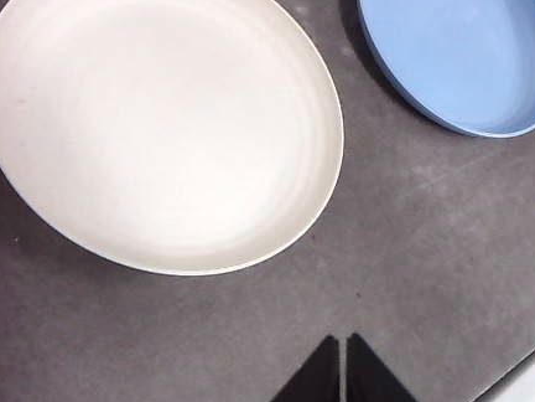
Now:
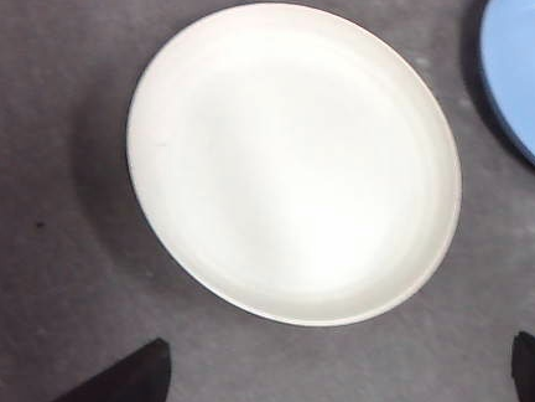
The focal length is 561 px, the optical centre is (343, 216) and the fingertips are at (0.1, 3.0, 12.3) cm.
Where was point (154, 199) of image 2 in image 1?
[16, 159]
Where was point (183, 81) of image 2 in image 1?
[40, 32]
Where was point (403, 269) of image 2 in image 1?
[291, 216]
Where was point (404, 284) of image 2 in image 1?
[293, 230]
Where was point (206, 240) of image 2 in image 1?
[78, 198]
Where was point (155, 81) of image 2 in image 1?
[6, 34]
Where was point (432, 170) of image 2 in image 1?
[316, 117]
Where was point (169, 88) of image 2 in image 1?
[23, 40]
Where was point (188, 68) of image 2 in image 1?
[44, 19]
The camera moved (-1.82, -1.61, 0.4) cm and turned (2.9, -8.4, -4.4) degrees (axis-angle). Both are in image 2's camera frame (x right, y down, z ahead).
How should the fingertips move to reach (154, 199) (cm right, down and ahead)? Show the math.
Match in image 1: (16, 159)
Lens distortion: small
Corrected for the turn = (16, 159) rotated by (-2.9, 8.4, 4.4) degrees = (123, 170)
Parallax in x = 123 - 154 = -31 px
Pixels from centre = 123 - 343 = -220 px
Depth = (focal length × move right - pixels from centre × move ahead) / parallax = (561 × (-1.82) - (-220) × 0.4) / (-31) = (-1021.02 - (-88)) / (-31) = -933.02 / (-31) = 30.1 cm
Right of the camera = (x - centre x) × depth / focal length = (154 - 343) × 30.1 / 561 = -10.1 cm
Down from the camera = (y - centre y) × depth / focal length = (199 - 216) × 30.1 / 561 = -0.9 cm
Offset = (right, down, depth) - fingertips = (-10.1, -0.9, 30.1) - (0.1, 3.0, 12.3) = (-10.2, -3.9, 17.8) cm
Would closing now pinch that exact spot? no
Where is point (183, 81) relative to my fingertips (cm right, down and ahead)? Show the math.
Match in image 1: (40, 32)
Lens distortion: small
Corrected for the turn = (40, 32) rotated by (-2.9, 8.4, 4.4) degrees = (155, 55)
Parallax in x = 155 - 183 = -28 px
Pixels from centre = 155 - 343 = -188 px
Depth = (focal length × move right - pixels from centre × move ahead) / parallax = (561 × (-1.82) - (-188) × 0.4) / (-28) = (-1021.02 - (-75.2)) / (-28) = -945.82 / (-28) = 33.8 cm
Right of the camera = (x - centre x) × depth / focal length = (183 - 343) × 33.8 / 561 = -9.6 cm
Down from the camera = (y - centre y) × depth / focal length = (81 - 216) × 33.8 / 561 = -8.1 cm
Offset = (right, down, depth) - fingertips = (-9.6, -8.1, 33.8) - (0.1, 3.0, 12.3) = (-9.7, -11.1, 21.5) cm
Would closing now pinch that exact spot? no
